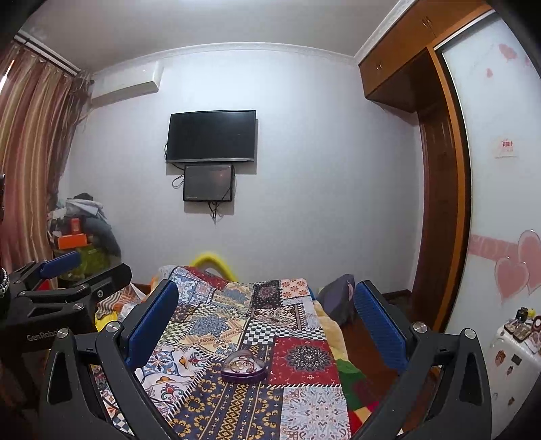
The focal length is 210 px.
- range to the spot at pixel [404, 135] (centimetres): 165
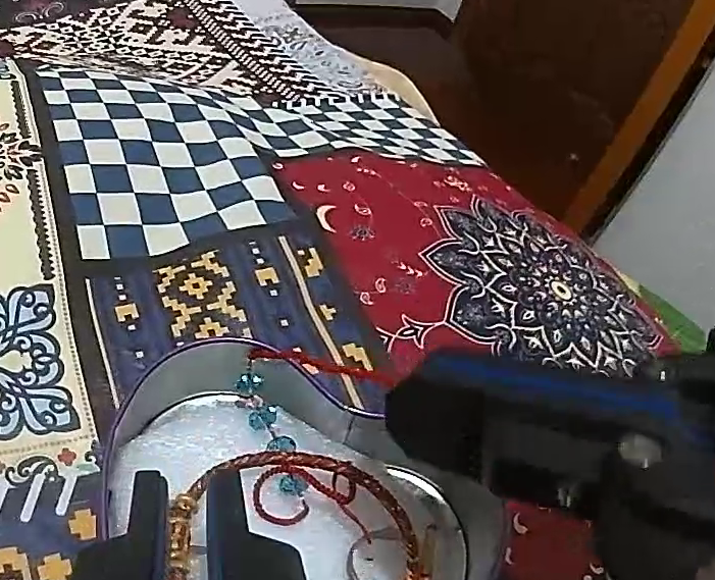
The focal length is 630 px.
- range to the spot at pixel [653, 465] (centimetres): 8
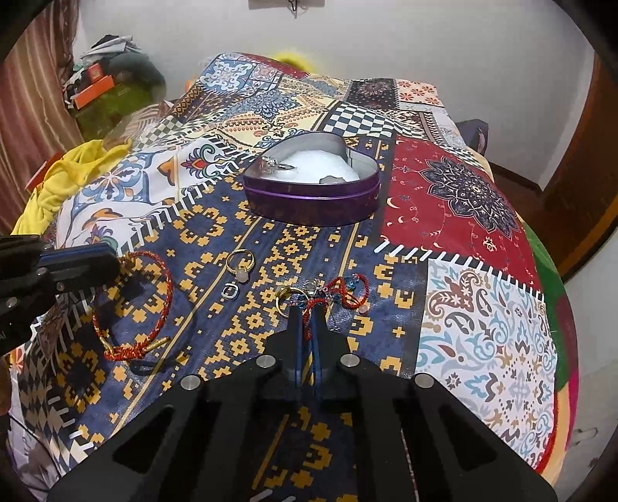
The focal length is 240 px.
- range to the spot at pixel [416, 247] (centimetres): 15
